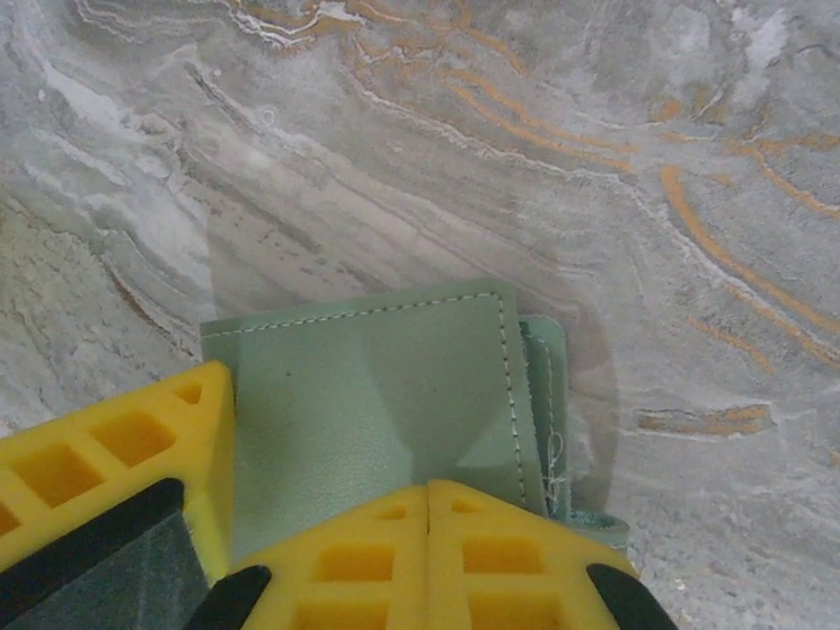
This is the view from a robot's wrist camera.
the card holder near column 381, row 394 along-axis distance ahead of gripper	1.7 centimeters
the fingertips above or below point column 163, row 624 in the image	above
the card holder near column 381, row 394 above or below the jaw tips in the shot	above
